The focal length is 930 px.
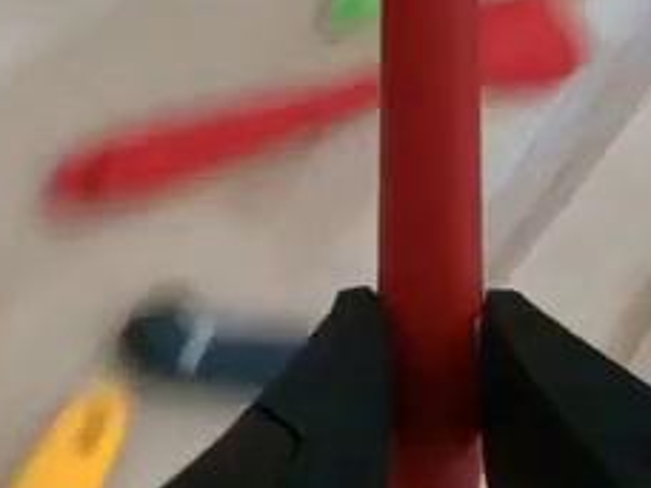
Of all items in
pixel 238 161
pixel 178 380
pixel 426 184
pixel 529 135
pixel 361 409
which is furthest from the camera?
pixel 529 135

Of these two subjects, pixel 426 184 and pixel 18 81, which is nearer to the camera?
pixel 426 184

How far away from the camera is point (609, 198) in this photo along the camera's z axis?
12.54 inches

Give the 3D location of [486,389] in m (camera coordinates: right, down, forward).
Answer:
(0.016, 0.015, 0.095)

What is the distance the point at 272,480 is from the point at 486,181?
0.802 ft

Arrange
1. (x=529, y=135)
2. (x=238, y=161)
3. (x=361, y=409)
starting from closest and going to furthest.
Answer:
1. (x=361, y=409)
2. (x=238, y=161)
3. (x=529, y=135)

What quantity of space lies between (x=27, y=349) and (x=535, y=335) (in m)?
0.16

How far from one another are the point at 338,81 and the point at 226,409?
0.352 ft

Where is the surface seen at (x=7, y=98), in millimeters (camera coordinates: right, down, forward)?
(-84, -39, 241)

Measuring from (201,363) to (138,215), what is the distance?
1.78 inches

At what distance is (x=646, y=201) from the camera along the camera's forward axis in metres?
0.33

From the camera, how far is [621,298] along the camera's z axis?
0.999 ft

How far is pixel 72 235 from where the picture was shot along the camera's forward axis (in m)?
0.23

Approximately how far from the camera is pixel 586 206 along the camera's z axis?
0.31 m

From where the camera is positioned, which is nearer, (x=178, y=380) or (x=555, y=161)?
(x=178, y=380)

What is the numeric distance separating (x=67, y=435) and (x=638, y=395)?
16.1 cm

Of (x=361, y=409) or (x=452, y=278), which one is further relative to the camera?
(x=452, y=278)

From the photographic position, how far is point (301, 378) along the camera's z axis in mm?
81

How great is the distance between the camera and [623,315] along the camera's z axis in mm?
302

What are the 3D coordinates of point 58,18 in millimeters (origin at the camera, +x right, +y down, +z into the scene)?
(-75, -64, 255)

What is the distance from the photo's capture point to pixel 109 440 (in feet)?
0.70

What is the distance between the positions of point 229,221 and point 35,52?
70 mm

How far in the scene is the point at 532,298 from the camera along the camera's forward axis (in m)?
0.29
